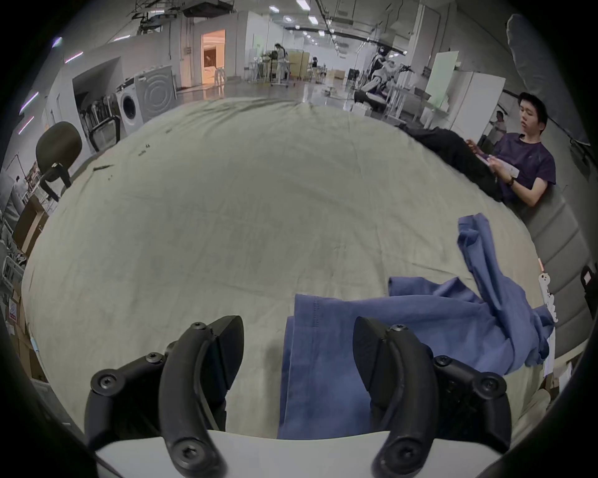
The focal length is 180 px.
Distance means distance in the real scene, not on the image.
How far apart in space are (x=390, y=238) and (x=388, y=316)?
110 millimetres

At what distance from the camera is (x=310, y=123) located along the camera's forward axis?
0.45 metres

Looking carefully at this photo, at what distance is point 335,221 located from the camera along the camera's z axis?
8.65 inches

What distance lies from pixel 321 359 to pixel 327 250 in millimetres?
111

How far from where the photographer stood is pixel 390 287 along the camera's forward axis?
16.7cm

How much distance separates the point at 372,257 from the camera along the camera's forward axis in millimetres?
194

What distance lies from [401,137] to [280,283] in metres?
0.71

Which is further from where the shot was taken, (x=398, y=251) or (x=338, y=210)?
(x=338, y=210)

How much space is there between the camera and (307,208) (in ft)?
0.75

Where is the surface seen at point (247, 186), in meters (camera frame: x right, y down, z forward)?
(-0.075, -0.077, 0.243)

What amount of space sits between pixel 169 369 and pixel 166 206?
0.23 meters

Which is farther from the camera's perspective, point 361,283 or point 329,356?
point 361,283

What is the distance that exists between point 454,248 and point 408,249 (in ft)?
0.39

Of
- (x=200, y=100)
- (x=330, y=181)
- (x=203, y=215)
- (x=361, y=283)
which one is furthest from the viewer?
(x=200, y=100)

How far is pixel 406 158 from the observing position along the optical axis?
40.2 centimetres

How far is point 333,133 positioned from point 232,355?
498 millimetres

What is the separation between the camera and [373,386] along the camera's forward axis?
66mm

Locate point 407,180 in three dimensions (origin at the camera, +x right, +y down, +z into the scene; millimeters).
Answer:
(231, -126, 321)

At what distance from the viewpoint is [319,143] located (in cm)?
35.9

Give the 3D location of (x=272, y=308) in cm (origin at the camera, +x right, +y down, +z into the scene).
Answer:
(-2.3, 6.1, 14.9)

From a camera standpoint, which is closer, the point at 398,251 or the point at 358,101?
the point at 398,251

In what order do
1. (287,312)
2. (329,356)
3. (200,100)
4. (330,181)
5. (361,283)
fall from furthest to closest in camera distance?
(200,100) > (330,181) > (361,283) > (287,312) > (329,356)

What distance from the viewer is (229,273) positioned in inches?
6.43
